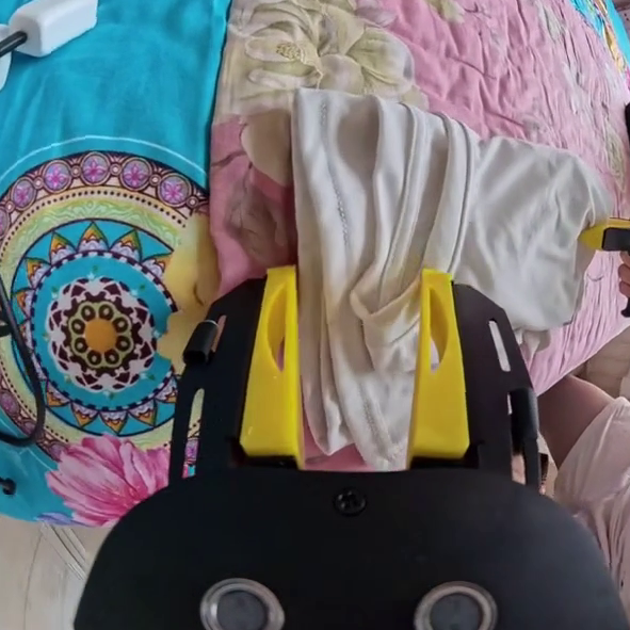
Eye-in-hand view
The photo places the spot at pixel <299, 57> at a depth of 17.1 cm.
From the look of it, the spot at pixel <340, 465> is 24.4 cm from the camera.
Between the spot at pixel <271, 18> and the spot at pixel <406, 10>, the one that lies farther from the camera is the spot at pixel <406, 10>.
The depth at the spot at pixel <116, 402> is 17.6 cm.
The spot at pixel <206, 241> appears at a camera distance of 17.6 cm.
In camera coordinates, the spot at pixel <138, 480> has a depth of 19.2 cm.
